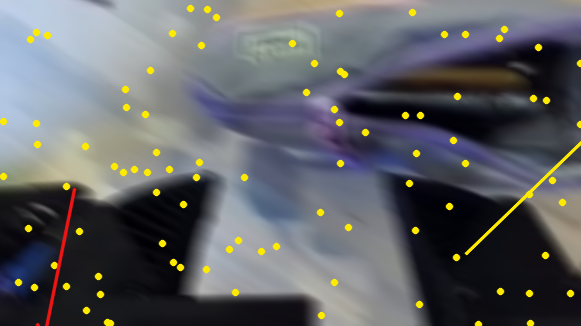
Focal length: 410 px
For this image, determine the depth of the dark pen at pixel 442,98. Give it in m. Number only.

0.205

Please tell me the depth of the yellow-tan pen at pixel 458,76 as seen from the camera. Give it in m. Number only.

0.209

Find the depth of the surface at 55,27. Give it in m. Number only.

0.310

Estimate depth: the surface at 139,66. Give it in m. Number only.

0.303

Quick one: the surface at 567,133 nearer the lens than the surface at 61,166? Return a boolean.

true

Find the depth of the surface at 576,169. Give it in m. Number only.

0.180

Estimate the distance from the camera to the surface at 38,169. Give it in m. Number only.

0.345

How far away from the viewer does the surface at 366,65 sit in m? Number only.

0.185

